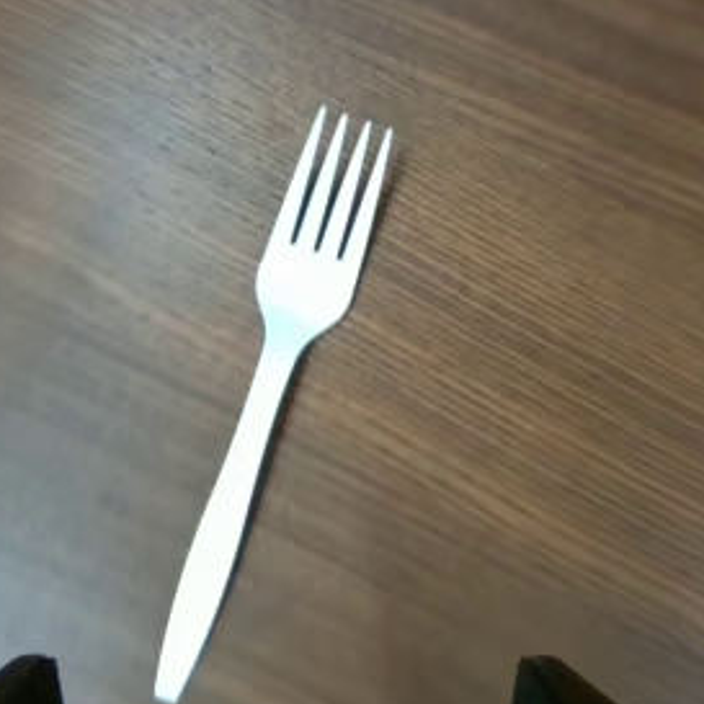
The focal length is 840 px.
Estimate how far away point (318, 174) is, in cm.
23.8
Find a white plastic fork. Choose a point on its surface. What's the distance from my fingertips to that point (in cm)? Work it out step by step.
Where the fingertips would meet: pixel (286, 695), depth ≈ 9.5 cm
White plastic fork: pixel (313, 254), depth ≈ 24.0 cm
Forward = object depth - fingertip depth = 24.0 - 9.5 = 14.5 cm
Right of the fingertips ≈ 0.6 cm
Down from the fingertips ≈ -7.5 cm
Straight-line distance = √(forward² + right² + down²) = √(14.5² + 0.6² + (-7.5)²) = 16.3 cm
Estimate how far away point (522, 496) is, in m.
0.243
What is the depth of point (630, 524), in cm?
24.1
